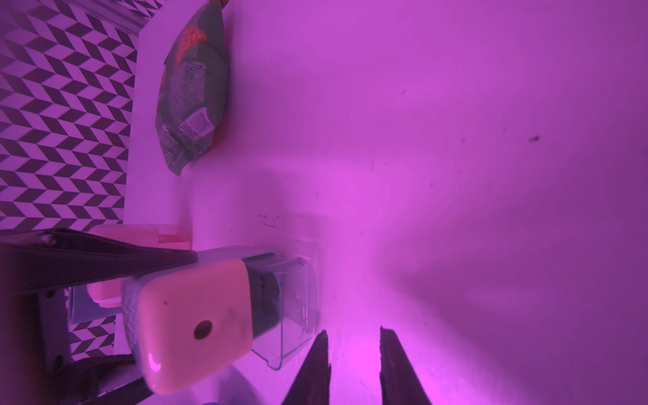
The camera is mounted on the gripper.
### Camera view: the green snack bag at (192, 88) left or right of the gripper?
The green snack bag at (192, 88) is positioned to the gripper's left.

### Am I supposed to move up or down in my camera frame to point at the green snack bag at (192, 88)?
Judging by the wrist camera, the tool tip reaches alignment with the green snack bag at (192, 88) by moving up.

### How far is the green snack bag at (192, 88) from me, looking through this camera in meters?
The green snack bag at (192, 88) has a depth from the camera of 0.205 meters.

